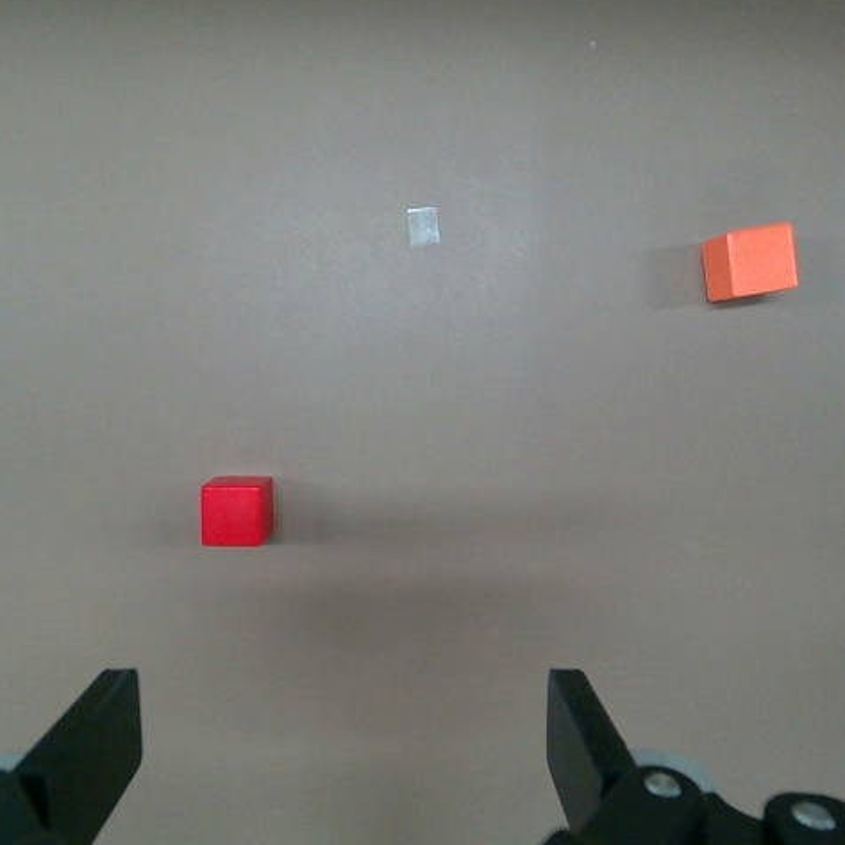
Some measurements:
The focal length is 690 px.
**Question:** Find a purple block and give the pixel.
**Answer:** Not found

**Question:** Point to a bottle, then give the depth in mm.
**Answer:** Not in view

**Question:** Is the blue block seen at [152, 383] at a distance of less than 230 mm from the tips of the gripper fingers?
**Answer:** Not in frame

